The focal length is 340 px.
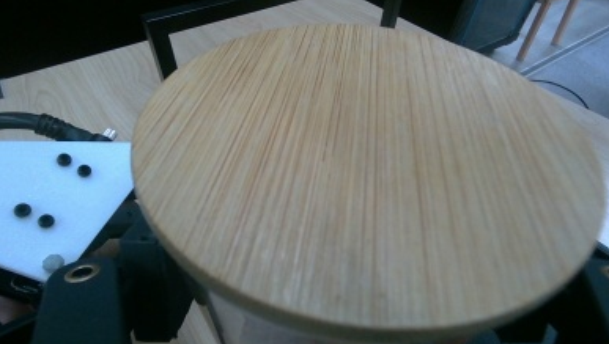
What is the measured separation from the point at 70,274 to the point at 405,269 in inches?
2.59

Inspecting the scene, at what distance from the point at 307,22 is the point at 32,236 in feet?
1.645

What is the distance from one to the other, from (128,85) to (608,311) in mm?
428

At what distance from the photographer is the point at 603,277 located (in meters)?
0.066

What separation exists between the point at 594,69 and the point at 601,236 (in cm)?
202.0

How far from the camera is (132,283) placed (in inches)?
3.00

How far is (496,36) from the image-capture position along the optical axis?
1.690 meters

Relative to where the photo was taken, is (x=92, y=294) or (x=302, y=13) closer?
(x=92, y=294)

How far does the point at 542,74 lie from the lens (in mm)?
1708

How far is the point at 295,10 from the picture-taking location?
21.95 inches

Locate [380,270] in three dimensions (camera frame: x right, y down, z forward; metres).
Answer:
(0.010, 0.014, 0.048)

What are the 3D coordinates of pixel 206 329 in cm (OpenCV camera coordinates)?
(-6.0, 9.7, 20.8)

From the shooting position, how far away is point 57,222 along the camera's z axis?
0.360 feet

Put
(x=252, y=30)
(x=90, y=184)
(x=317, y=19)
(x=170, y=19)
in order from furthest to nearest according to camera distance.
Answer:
(x=317, y=19) > (x=252, y=30) > (x=170, y=19) > (x=90, y=184)

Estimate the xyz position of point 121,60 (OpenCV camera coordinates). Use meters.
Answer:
(-0.227, -0.139, 0.418)

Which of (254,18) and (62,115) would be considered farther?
(254,18)

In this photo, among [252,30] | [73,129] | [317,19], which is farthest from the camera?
[317,19]

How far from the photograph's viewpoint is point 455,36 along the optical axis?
1.401m

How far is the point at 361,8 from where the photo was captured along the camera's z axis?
585 mm

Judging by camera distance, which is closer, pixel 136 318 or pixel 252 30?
pixel 136 318

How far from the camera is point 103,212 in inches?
4.67

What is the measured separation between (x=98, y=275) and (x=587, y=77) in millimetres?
2225

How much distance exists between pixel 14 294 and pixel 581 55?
8.042ft
